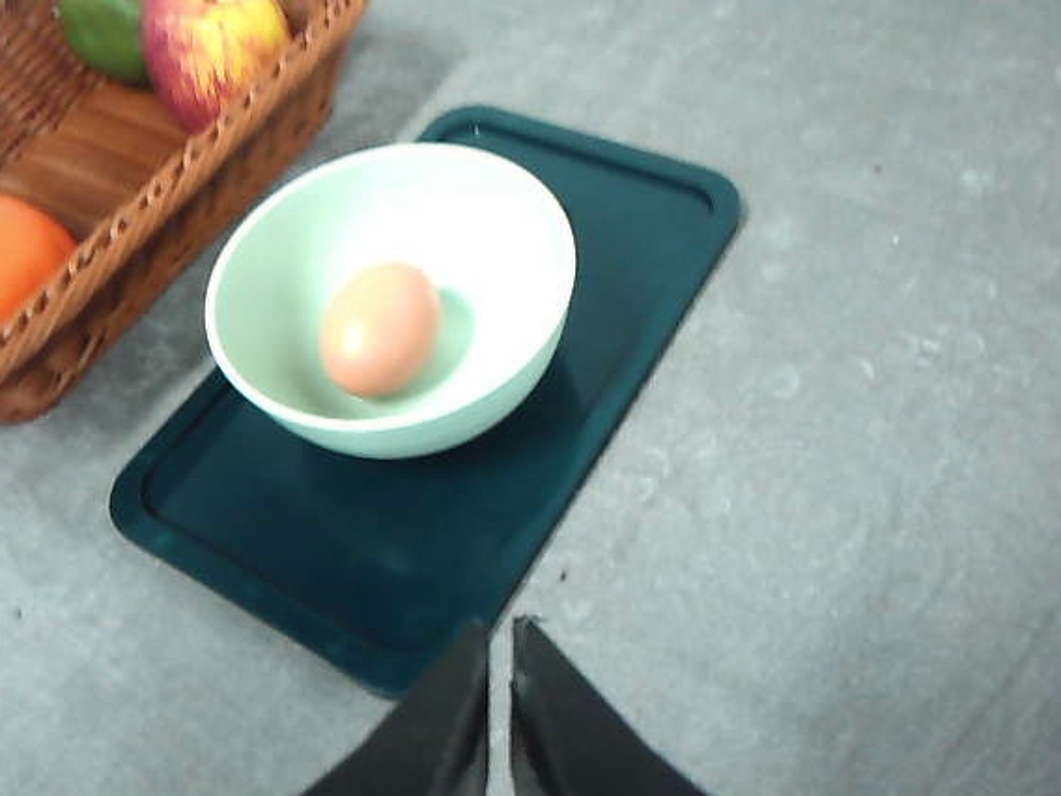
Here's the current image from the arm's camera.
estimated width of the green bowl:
5.1 inches
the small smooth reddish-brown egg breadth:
2.2 inches
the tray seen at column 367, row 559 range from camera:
12.2 inches
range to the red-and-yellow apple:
14.7 inches
